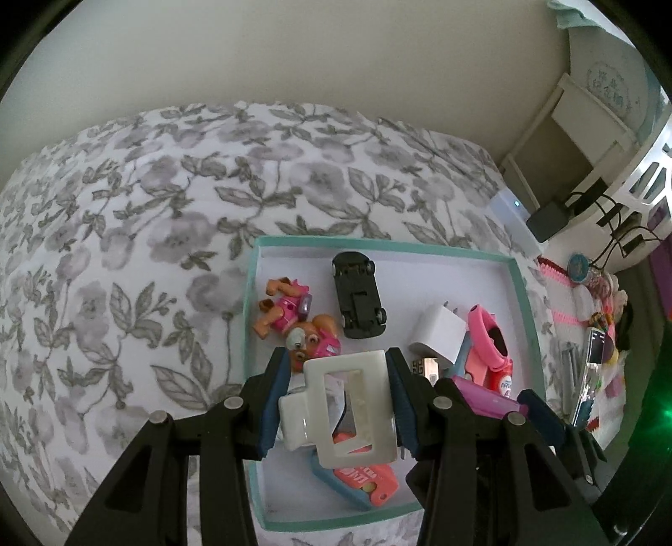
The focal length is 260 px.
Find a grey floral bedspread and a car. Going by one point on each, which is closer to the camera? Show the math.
Grey floral bedspread: at (131, 226), depth ≈ 21.8 cm
Car: at (362, 313), depth ≈ 19.8 cm
Depths: 19.8 < 21.8
Closer: car
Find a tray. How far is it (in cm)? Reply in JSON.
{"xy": [414, 275], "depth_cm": 25.3}
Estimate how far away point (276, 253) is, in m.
0.23
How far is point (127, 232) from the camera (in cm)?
21.5
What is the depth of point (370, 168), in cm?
31.2
